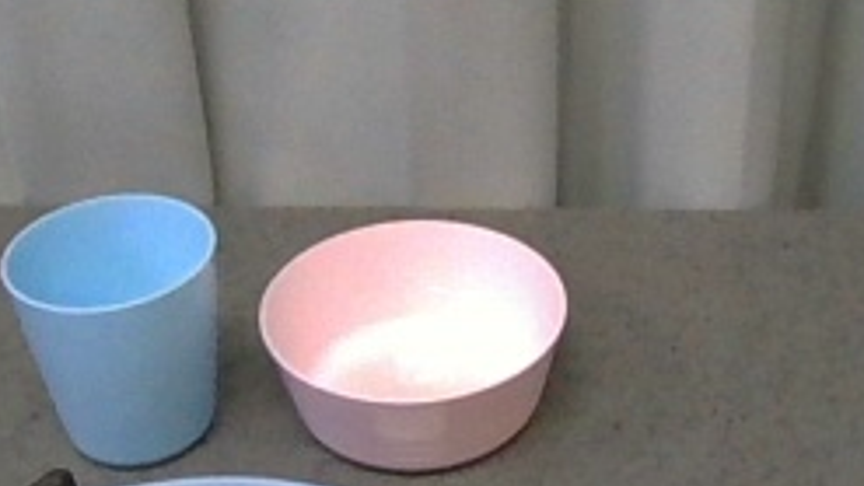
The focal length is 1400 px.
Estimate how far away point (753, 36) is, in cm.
66.0
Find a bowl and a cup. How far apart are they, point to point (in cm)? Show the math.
Bowl: pixel (414, 333), depth ≈ 60.4 cm
Cup: pixel (110, 316), depth ≈ 49.3 cm
Offset across the image ≈ 10.1 cm
Depth offset = 60.4 − 49.3 = 11.1 cm
Total distance = √(offset across the image² + depth offset²) = √(10.1² + 11.1²) = 15.0 cm
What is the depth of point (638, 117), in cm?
69.9
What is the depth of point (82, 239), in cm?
54.9
